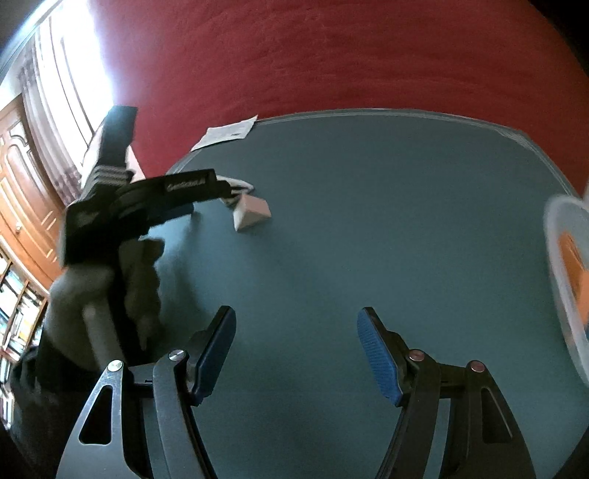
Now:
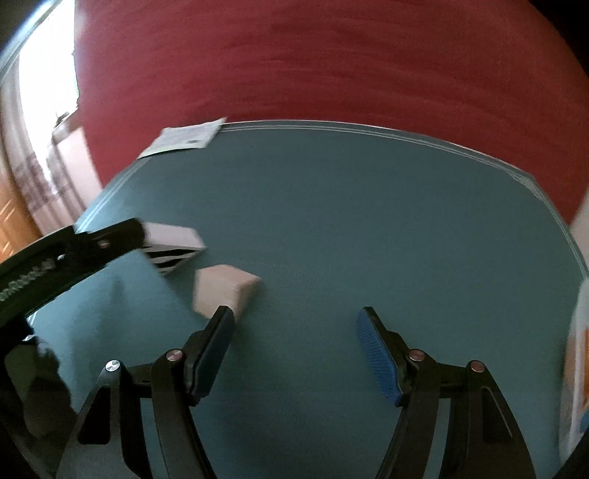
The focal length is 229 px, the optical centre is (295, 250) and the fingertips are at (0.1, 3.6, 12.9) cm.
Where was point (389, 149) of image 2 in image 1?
[388, 127]
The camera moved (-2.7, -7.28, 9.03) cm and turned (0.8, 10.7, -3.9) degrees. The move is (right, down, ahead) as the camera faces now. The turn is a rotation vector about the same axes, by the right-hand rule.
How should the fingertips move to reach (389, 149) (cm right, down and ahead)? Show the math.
Same point in image 1: (388, 127)
Lens distortion: too large to triangulate
Estimated depth ≈ 25.7 cm
Right of the camera ≈ 12.2 cm
Down from the camera ≈ -13.1 cm
Offset = (right, down, depth) - fingertips = (12.2, -13.1, 25.7) - (0.1, 3.6, 12.9) = (12.1, -16.7, 12.8) cm
Between the fingers? no
